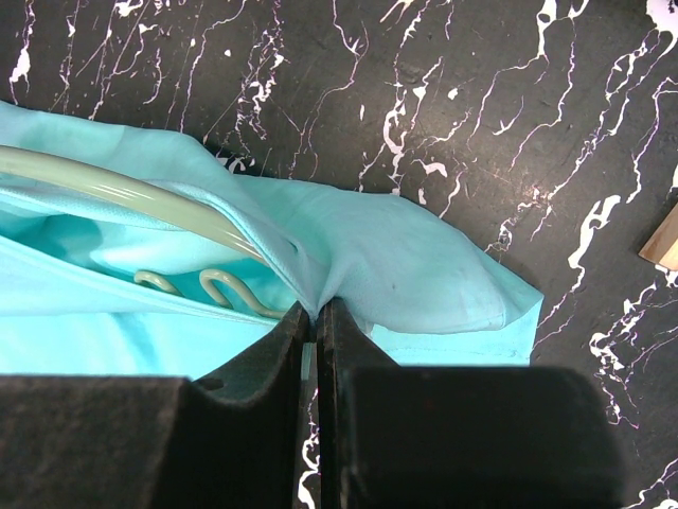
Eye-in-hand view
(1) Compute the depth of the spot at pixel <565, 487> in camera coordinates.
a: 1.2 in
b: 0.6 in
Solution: a
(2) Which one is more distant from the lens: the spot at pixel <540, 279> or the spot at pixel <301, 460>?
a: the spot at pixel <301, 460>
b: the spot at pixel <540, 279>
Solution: a
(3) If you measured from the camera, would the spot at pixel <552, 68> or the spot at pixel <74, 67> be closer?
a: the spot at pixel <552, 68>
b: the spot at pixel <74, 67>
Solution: a
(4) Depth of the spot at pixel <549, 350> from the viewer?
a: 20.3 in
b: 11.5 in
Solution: b
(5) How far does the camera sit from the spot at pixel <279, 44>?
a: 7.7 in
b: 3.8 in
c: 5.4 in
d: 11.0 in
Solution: d
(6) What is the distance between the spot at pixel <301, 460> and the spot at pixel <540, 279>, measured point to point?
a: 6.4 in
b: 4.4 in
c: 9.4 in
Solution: c
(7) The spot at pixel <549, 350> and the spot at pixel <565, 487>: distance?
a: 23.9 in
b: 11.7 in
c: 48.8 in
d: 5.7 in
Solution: b
